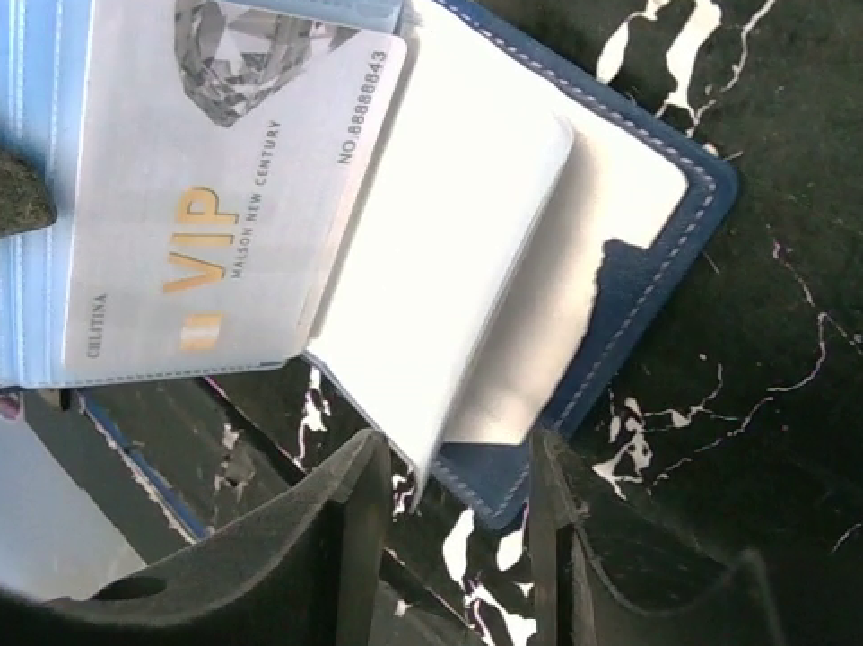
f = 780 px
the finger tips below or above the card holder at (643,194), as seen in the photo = below
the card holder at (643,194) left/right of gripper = right
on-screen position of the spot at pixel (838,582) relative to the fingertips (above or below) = below
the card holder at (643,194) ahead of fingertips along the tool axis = 3.1 cm
